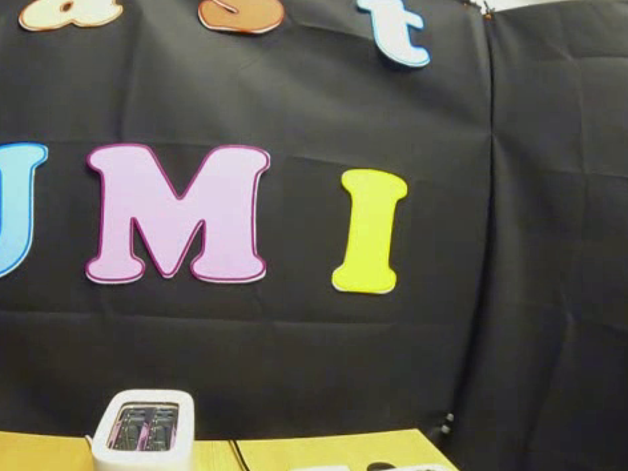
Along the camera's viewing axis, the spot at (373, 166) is 96 cm out.
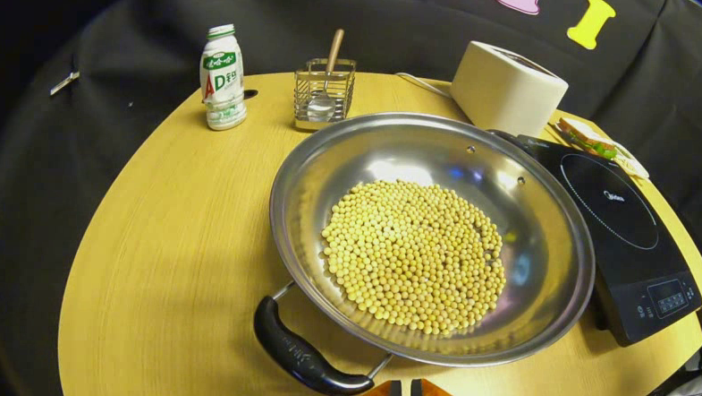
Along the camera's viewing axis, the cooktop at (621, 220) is 25 cm out.
